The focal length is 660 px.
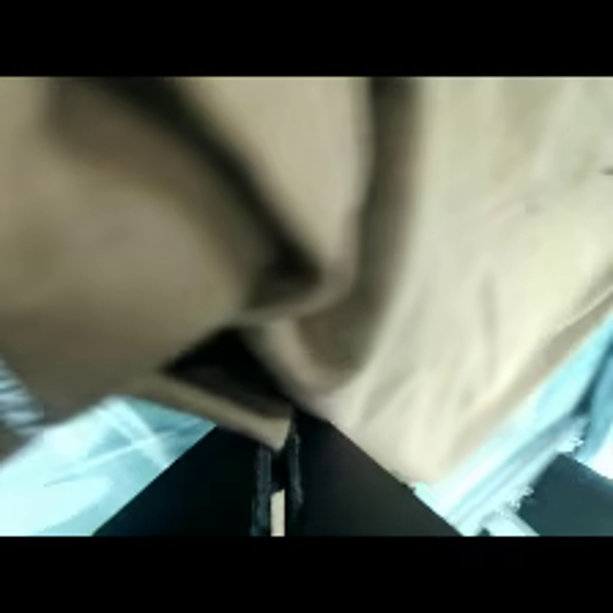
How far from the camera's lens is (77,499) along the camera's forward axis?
0.535 feet

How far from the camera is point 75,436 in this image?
0.153 m

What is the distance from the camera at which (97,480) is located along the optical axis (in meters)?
0.165

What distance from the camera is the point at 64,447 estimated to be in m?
0.152

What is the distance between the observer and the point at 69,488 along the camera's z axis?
0.523 ft

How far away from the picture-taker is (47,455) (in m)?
0.149

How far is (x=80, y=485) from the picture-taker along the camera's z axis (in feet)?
0.531

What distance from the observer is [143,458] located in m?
0.174

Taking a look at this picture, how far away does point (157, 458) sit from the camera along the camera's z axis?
17.8 cm
